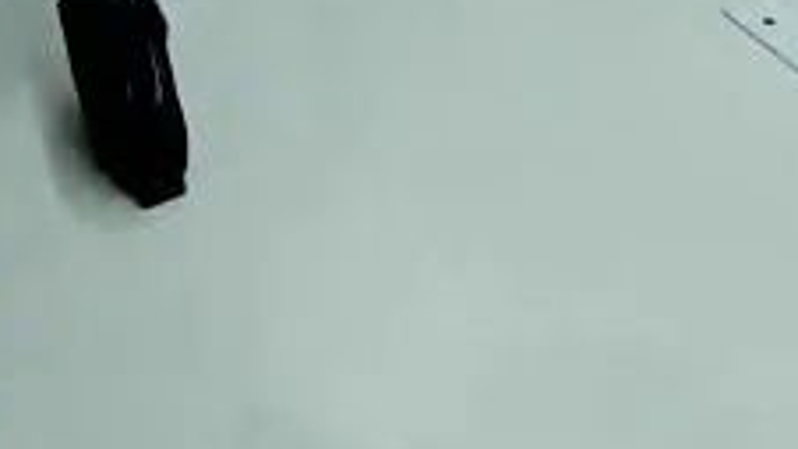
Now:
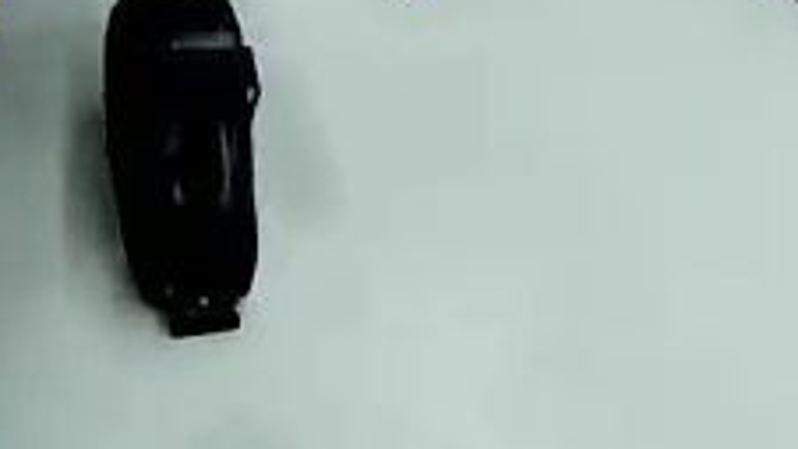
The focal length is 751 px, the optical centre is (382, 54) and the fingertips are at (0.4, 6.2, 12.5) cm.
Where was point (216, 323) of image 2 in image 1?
[171, 192]
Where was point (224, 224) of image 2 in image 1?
[161, 114]
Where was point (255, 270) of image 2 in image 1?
[189, 167]
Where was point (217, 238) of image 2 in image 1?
[157, 125]
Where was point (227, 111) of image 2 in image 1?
[151, 32]
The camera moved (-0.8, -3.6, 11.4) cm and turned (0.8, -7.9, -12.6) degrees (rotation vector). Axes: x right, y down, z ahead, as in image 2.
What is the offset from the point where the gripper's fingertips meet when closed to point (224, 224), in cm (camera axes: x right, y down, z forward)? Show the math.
Same point in image 1: (161, 114)
Lens distortion: small
With the camera's turn undone = (161, 114) rotated by (-0.8, 7.9, 12.6) degrees = (260, 85)
Shift in y = 85 - 224 = -139 px
Pixels from centre = 85 - 54 = 31 px
Depth = (focal length * move down - pixels from centre * move ahead) / shift = (751 * (-3.6) - 31 * 11.4) / (-139) = (-2703.6 - 353.4) / (-139) = -3057 / (-139) = 22.0 cm
Right of the camera: about -4.8 cm
Down from the camera: about 5.1 cm
Offset = (right, down, depth) - fingertips = (-4.8, 5.1, 22.0) - (0.4, 6.2, 12.5) = (-5.2, -1.1, 9.5) cm
If I closed now, would that point be between the fingertips? no
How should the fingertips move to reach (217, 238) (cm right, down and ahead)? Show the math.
Same point in image 1: (157, 125)
Lens distortion: small
With the camera's turn undone = (157, 125) rotated by (-0.8, 7.9, 12.6) degrees = (254, 95)
Shift in y = 95 - 238 = -143 px
Pixels from centre = 95 - 54 = 41 px
Depth = (focal length * move down - pixels from centre * move ahead) / shift = (751 * (-3.6) - 41 * 11.4) / (-143) = (-2703.6 - 467.4) / (-143) = -3171 / (-143) = 22.2 cm
Right of the camera: about -5.1 cm
Down from the camera: about 5.6 cm
Offset = (right, down, depth) - fingertips = (-5.1, 5.6, 22.2) - (0.4, 6.2, 12.5) = (-5.5, -0.6, 9.7) cm
If I closed now, would that point be between the fingertips? no
